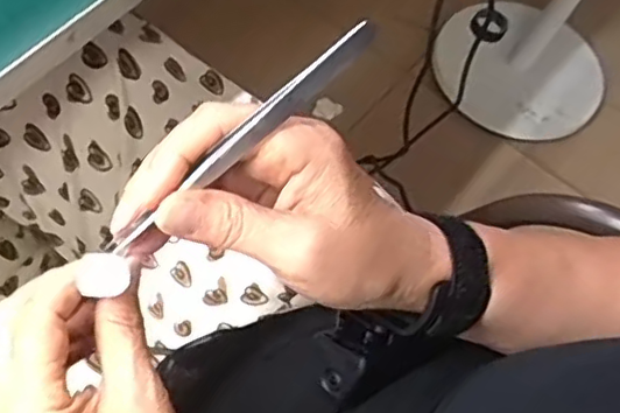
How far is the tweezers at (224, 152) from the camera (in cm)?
27.5
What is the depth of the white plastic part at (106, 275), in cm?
28.4
